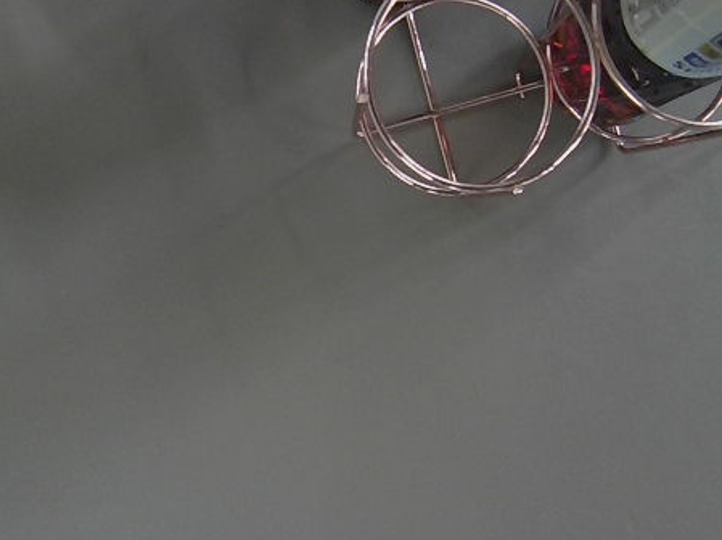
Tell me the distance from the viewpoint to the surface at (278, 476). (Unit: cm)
I'd say 39.3 cm.
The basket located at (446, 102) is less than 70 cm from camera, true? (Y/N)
Y
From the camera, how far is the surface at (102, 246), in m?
That's 0.382 m.
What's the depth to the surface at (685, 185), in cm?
Around 39.5 cm.
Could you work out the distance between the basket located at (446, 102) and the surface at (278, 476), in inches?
Somewhere around 8.4 in.
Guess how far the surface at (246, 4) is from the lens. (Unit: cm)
I'd say 37.8 cm.
